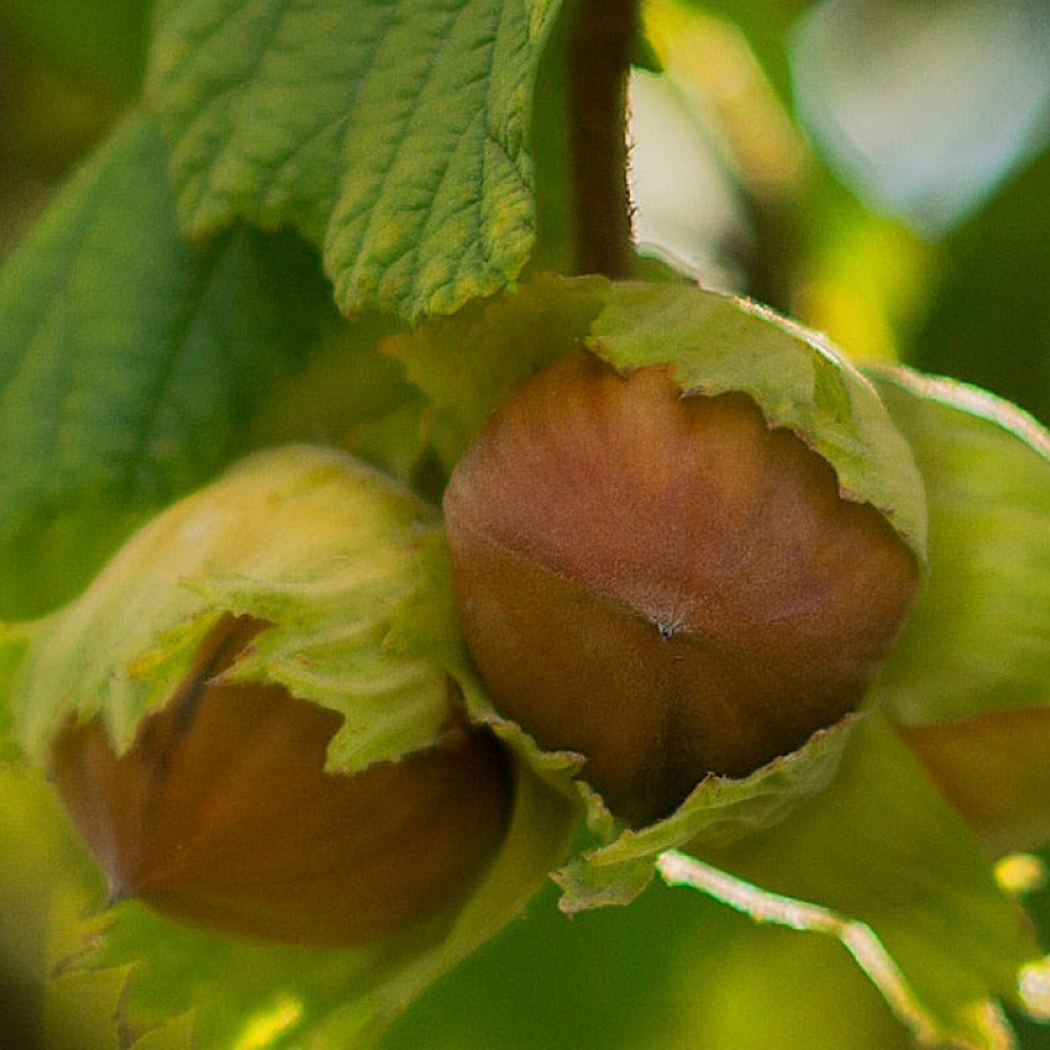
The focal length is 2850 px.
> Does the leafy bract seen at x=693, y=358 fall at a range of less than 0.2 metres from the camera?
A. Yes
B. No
A
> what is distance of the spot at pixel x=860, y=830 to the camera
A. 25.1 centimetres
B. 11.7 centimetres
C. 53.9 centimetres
B
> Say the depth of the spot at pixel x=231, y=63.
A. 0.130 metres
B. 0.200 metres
A
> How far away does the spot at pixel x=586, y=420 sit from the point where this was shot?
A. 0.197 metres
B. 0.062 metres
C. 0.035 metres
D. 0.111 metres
D
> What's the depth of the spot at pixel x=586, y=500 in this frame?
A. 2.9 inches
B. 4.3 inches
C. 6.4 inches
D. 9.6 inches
B
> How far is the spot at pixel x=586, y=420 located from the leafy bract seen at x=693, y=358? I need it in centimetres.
0.5 centimetres
